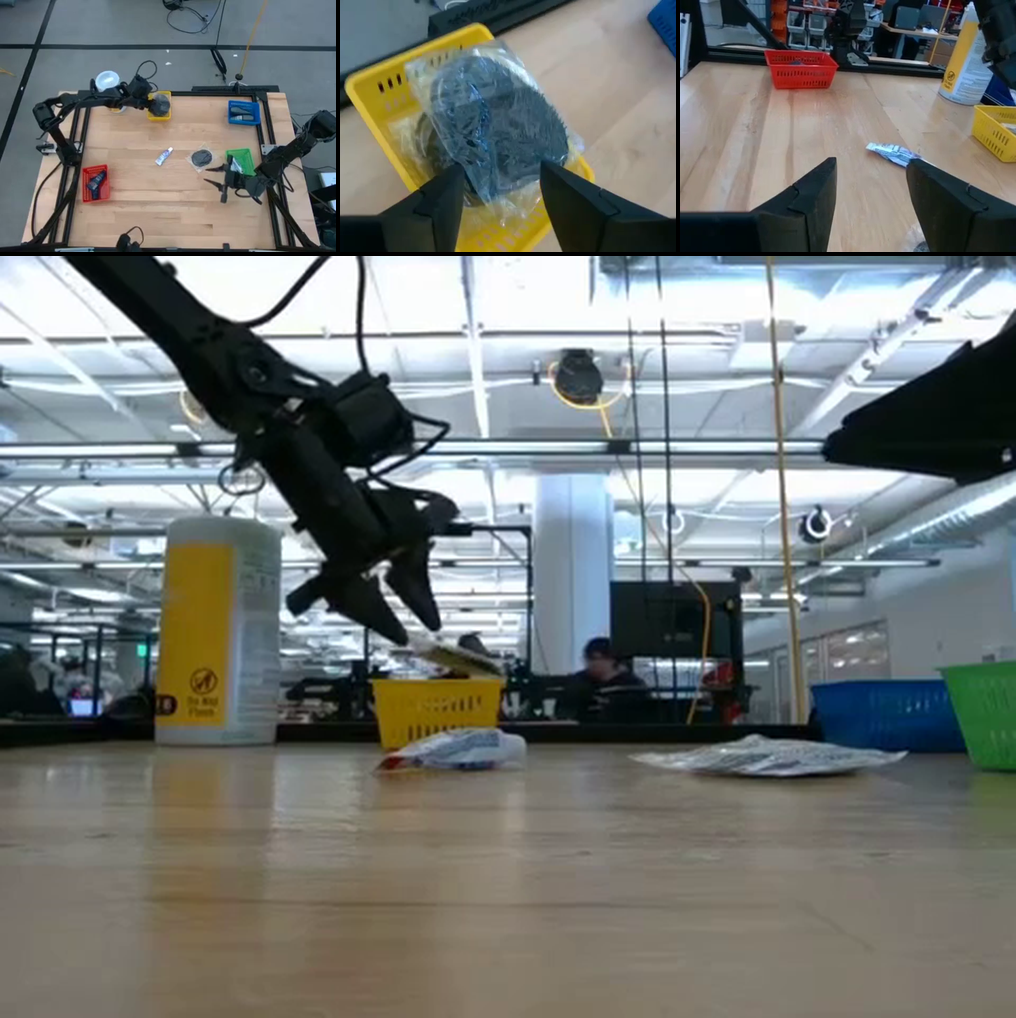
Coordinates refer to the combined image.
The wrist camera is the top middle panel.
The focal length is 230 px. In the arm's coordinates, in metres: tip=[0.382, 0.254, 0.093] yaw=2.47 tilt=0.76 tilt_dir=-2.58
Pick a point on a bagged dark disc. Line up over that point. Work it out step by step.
Bagged dark disc: pixel (494, 129)
Spot straight below the gripper: (475, 180)
Gap right in the image ≈ 0.012 m
Gap up in the image ≈ 0.034 m
Image right, in the arm's axes = (cos(yaw), sin(yaw)) = (cos(2.47), sin(2.47)) = (-0.783, 0.622)
Image up, in the arm's axes = (-sin(yaw), cos(yaw)) = (-0.622, -0.783)
Move = gap right × image right + gap up × image up = 0.012 × (-0.783, 0.622) + 0.034 × (-0.622, -0.783) = (-0.031, -0.019) m
Target = tip + move = (0.382, 0.254) + (-0.031, -0.019) = (0.351, 0.235) m
Length of the move = √((-0.031)² + (-0.019)²) = 0.036 m
Lined up to begin with (within 0.02 m)? 0.036 ≥ 0.02, so no
